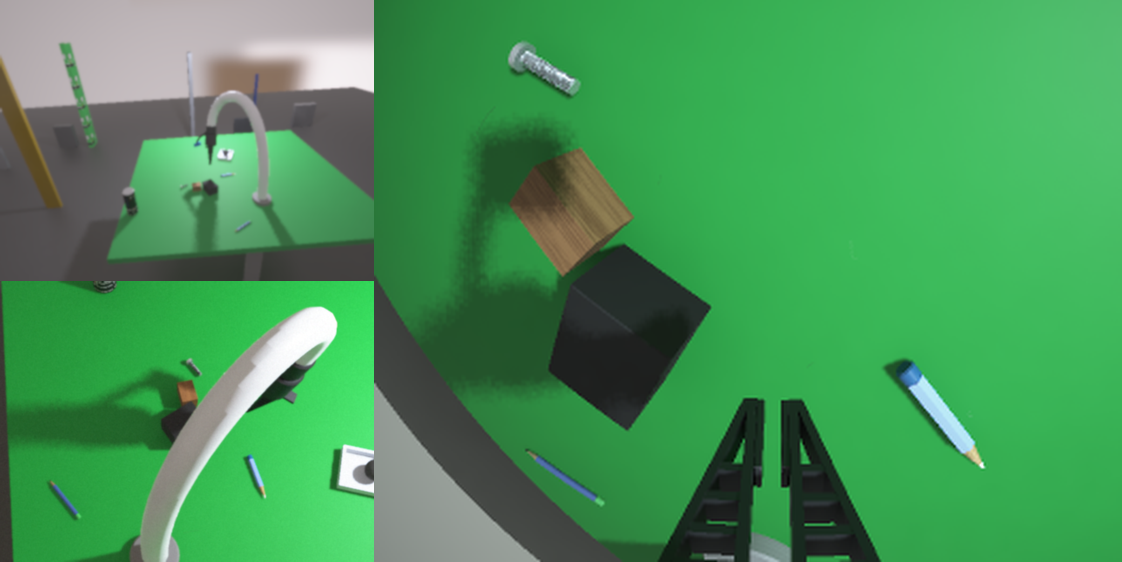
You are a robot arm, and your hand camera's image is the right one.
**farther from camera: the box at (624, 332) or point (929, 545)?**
Farther: point (929, 545)

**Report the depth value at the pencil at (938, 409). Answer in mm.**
The camera is 199 mm from the pencil at (938, 409).

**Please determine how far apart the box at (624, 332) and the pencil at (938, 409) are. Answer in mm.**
Close to 153 mm.

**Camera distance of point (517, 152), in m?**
Roughly 0.223 m from the viewpoint.

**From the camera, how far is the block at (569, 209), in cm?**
Around 18.5 cm.

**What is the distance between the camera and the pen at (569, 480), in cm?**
39.5 cm or so.

